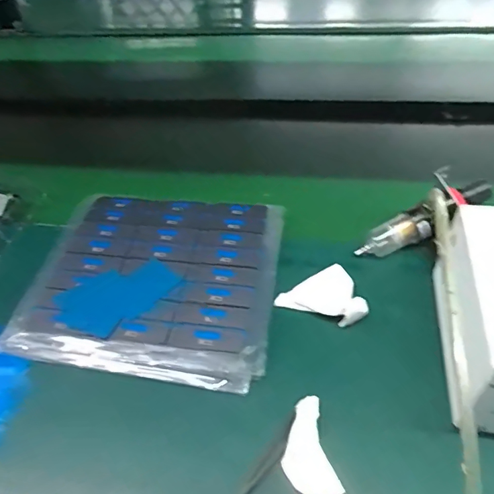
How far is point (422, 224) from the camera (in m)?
0.486
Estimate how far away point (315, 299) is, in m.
0.468
